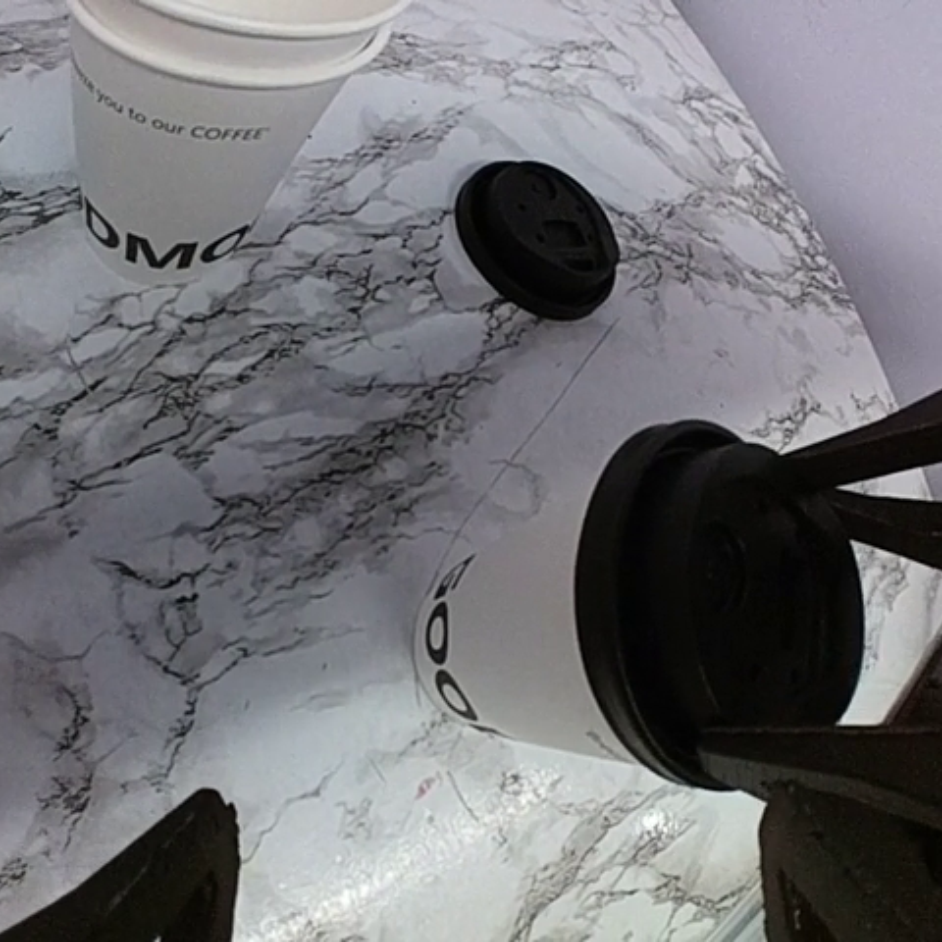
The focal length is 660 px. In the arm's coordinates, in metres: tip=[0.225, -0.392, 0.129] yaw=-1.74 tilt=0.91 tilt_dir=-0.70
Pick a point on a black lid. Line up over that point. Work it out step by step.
Black lid: at (538, 236)
Going straight down, the gripper lands at: (292, 759)
Error right in the image ~ 0.091 m
Error up in the image ~ 0.217 m
Image right, in the arm's axes = (cos(yaw), sin(yaw)) = (cos(-1.74), sin(-1.74)) = (-0.168, -0.986)
Image up, in the arm's axes = (-sin(yaw), cos(yaw)) = (0.986, -0.168)
Move = error right * image right + error up * image up = 0.091 * (-0.168, -0.986) + 0.217 * (0.986, -0.168) = (0.199, -0.126) m
Target = tip + move = (0.225, -0.392) + (0.199, -0.126) = (0.424, -0.518) m
Distance to move = sqrt(0.199**2 + (-0.126)**2) = 0.236 m
Lined up already (within 0.02 m)? 0.236 >= 0.02, so no
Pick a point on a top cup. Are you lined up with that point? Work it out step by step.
Top cup: at (197, 97)
Going straight down, the gripper lands at: (292, 759)
Error right in the image ~ -0.063 m
Error up in the image ~ 0.141 m
Image right, in the arm's axes = (cos(yaw), sin(yaw)) = (cos(-1.74), sin(-1.74)) = (-0.168, -0.986)
Image up, in the arm's axes = (-sin(yaw), cos(yaw)) = (0.986, -0.168)
Move = error right * image right + error up * image up = -0.063 * (-0.168, -0.986) + 0.141 * (0.986, -0.168) = (0.150, 0.038) m
Target = tip + move = (0.225, -0.392) + (0.150, 0.038) = (0.375, -0.354) m
Distance to move = sqrt(0.150**2 + 0.038**2) = 0.155 m
Lined up (within 0.02 m)? 0.155 >= 0.02, so no
